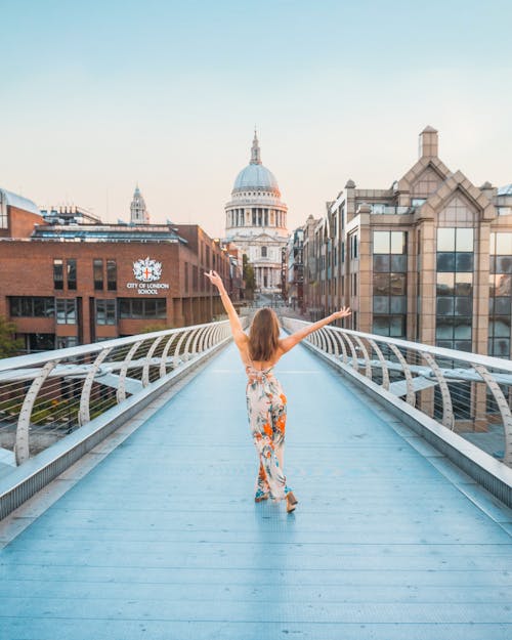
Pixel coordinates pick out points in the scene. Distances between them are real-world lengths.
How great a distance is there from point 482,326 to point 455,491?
2715cm

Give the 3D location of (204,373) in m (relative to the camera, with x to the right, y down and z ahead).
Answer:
(-1.26, 1.29, 12.22)

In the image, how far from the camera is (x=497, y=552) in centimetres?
334

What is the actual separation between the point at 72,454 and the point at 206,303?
57.4 metres

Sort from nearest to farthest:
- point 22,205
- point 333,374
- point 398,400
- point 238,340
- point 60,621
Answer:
1. point 60,621
2. point 238,340
3. point 398,400
4. point 333,374
5. point 22,205

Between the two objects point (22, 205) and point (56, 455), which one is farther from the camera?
point (22, 205)

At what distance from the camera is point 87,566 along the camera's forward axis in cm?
317

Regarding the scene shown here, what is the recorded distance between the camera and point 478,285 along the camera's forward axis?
28844 mm

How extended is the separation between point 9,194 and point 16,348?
64.0 ft

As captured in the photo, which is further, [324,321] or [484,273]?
[484,273]

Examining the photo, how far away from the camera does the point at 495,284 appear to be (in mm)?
29656

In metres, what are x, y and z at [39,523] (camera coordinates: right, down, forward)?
(-1.59, 1.50, 3.70)

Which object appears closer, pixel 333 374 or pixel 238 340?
pixel 238 340

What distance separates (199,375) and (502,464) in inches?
322

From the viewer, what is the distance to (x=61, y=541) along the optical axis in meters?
3.47

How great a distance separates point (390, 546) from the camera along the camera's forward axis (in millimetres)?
3436

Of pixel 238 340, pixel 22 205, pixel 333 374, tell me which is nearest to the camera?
pixel 238 340

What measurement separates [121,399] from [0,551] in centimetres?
378

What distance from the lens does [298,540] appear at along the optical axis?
352 centimetres

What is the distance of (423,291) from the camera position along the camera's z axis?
28.6 metres

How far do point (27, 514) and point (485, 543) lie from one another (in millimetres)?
3339

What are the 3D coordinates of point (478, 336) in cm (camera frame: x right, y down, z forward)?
(1280, 94, 2891)

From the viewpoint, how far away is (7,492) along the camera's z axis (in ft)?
12.4
